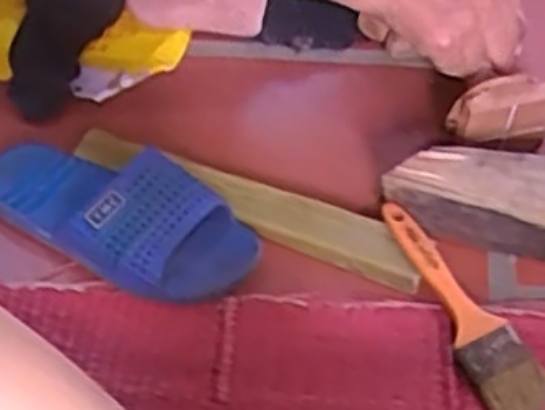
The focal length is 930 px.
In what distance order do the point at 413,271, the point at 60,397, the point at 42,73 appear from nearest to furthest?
the point at 60,397
the point at 413,271
the point at 42,73

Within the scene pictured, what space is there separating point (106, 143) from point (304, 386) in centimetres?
25.1

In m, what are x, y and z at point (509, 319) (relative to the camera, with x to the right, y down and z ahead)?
(0.165, 0.079, 0.635)

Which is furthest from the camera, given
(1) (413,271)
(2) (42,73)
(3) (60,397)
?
(2) (42,73)

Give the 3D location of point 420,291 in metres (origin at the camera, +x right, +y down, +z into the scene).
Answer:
(0.103, 0.060, 0.640)

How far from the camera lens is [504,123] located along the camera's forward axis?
27.10 inches

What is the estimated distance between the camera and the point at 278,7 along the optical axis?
2.591ft

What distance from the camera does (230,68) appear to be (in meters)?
0.820

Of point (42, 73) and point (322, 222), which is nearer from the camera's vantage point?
point (322, 222)

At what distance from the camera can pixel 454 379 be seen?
0.601 meters

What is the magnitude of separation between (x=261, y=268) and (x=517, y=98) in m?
0.219

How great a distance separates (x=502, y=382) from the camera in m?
0.583

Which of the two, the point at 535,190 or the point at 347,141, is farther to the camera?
the point at 347,141

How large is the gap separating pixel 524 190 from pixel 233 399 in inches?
9.69

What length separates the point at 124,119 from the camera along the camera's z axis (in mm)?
770

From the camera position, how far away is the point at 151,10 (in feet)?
2.689

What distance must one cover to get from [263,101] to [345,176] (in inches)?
4.26

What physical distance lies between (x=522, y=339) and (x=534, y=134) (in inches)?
6.90

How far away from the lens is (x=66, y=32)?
0.758 metres

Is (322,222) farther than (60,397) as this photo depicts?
Yes

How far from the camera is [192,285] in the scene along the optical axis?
0.640 m

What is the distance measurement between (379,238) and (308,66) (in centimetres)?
21.5

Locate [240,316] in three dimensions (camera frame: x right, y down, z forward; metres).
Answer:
(-0.022, 0.077, 0.635)
